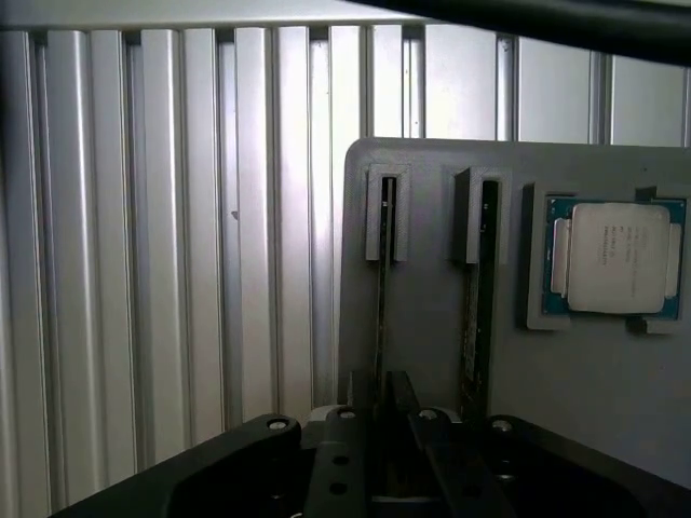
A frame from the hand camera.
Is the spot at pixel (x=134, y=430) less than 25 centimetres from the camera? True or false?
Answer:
True
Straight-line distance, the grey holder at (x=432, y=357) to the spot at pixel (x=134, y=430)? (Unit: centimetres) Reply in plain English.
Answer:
Just about 13.6 centimetres.
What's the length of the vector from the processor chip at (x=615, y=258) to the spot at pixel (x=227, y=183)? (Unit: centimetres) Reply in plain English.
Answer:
It comes to 16.0 centimetres.
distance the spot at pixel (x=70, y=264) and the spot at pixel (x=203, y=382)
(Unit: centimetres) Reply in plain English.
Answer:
roughly 7.8 centimetres
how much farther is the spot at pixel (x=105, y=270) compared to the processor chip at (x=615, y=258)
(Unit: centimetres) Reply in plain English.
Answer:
That's about 2.5 centimetres.
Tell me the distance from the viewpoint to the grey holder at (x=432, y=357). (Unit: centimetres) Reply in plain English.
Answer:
Close to 17.8 centimetres.
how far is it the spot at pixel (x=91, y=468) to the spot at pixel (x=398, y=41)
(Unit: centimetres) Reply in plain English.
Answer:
roughly 23.3 centimetres
